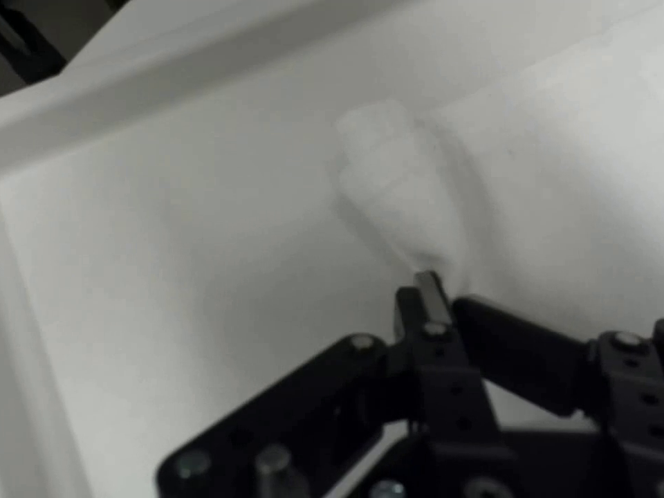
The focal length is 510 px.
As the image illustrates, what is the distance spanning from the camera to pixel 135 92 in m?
0.212

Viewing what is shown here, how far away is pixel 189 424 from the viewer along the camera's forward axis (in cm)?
18.9

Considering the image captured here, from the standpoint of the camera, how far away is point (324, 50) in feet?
0.750

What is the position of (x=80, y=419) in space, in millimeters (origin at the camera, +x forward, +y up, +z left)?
(193, -64, 94)

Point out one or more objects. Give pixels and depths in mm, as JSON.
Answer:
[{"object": "towel", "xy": [596, 159], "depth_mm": 203}]

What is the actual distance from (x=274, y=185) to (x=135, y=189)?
0.059 m

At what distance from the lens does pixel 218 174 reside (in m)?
0.215

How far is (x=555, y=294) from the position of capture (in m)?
0.190

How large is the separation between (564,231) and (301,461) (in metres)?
0.146

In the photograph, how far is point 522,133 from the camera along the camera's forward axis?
0.687 feet

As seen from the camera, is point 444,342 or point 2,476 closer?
point 444,342

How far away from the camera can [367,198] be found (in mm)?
193

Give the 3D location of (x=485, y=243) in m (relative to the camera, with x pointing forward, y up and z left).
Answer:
(0.198, 0.002, -0.060)

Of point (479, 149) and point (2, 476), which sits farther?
point (479, 149)

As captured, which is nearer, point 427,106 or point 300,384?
point 300,384

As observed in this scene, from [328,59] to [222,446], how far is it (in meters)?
0.183

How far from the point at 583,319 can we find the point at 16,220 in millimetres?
230

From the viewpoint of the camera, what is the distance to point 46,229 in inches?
8.44
